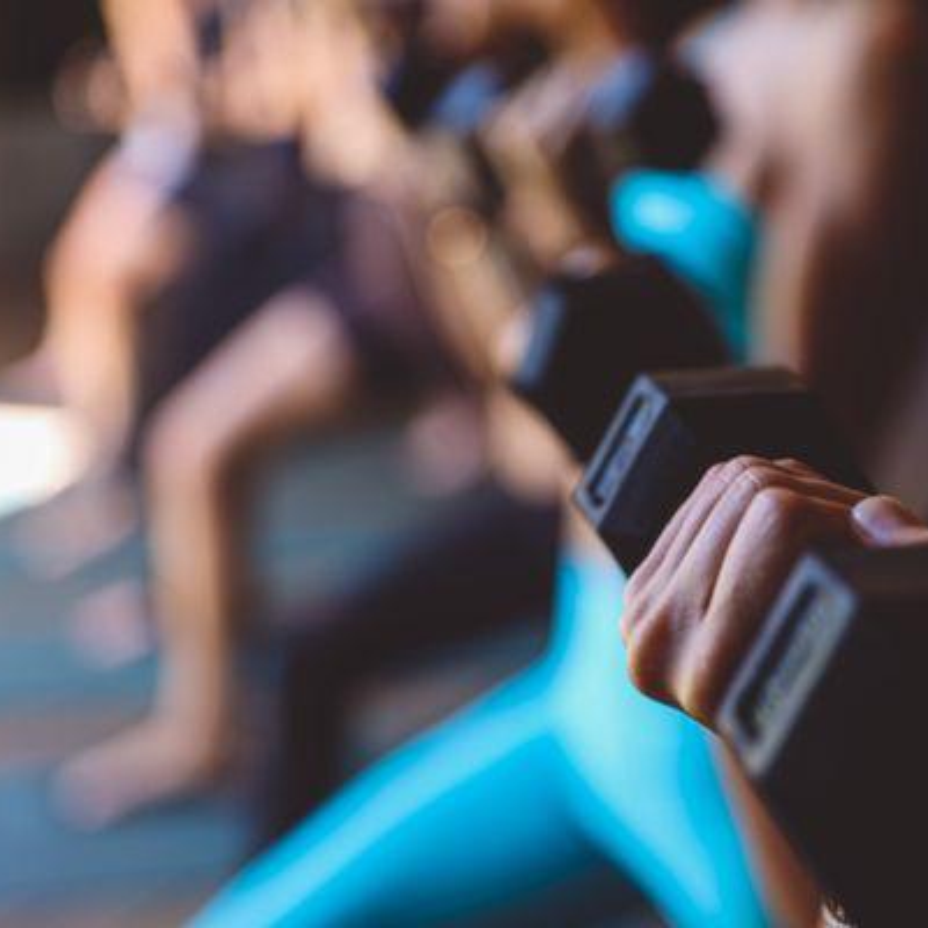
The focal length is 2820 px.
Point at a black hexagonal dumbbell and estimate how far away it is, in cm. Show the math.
Pixel: (694, 444)
Edge pixels: (574, 497), (817, 400)
Span in the image = √((817 - 574)² + (497 - 400)²) = 262 px
Actual span ≈ 9.5 cm
Depth = focal length · actual span / span in the image = 2820 · 9.5 / 262 = 102.3 cm
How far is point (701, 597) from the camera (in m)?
0.902
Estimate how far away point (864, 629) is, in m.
0.817
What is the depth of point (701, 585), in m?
0.904
